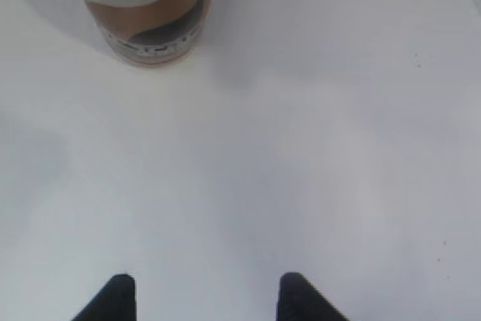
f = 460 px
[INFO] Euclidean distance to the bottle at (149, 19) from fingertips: 12 cm
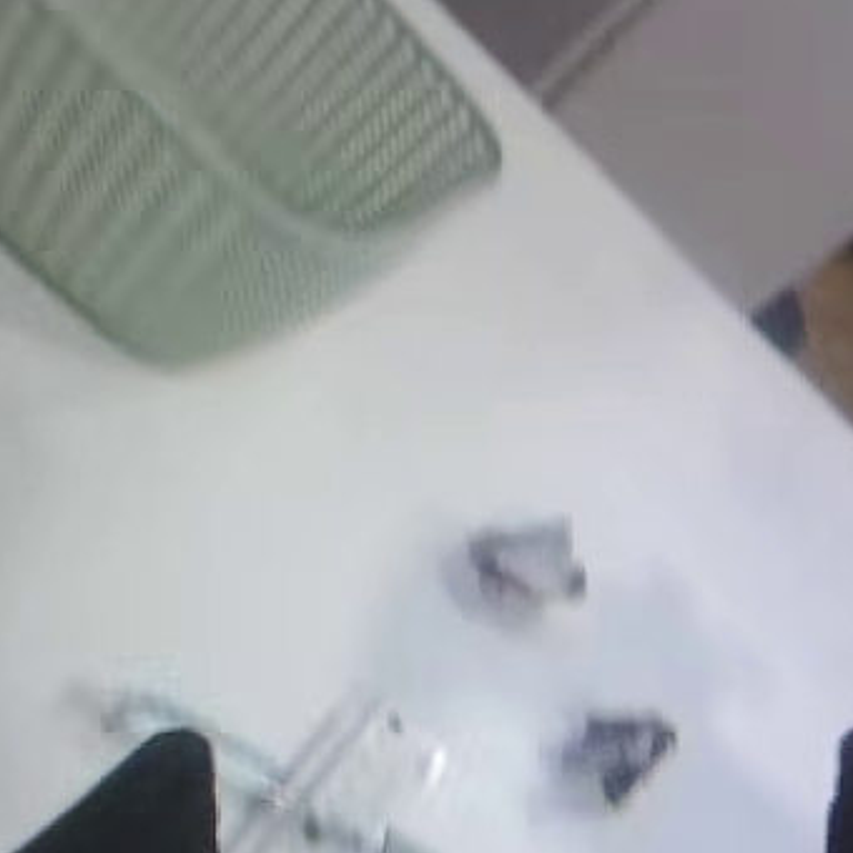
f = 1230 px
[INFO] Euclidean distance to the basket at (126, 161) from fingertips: 28 cm
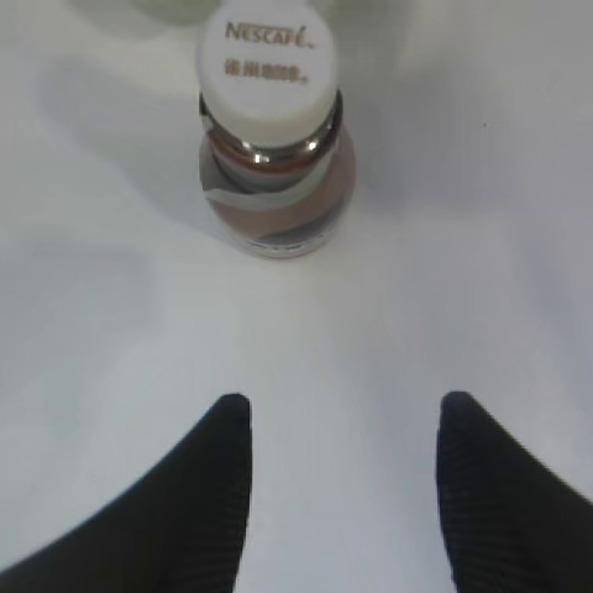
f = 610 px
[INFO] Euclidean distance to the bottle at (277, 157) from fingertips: 8 cm
